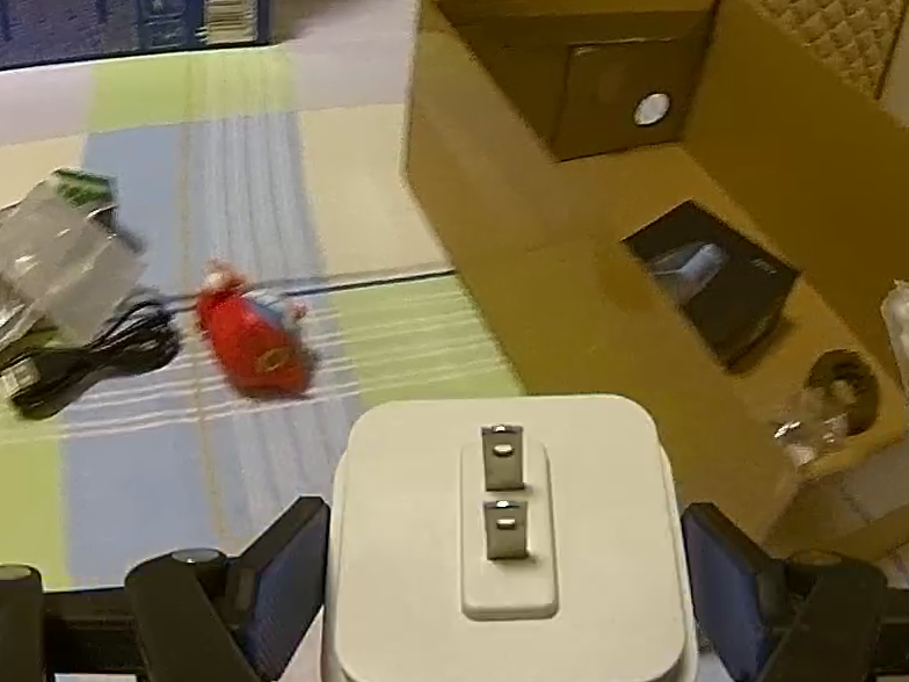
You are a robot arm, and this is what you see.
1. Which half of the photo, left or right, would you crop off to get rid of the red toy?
left
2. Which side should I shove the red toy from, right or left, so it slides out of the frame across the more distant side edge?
left
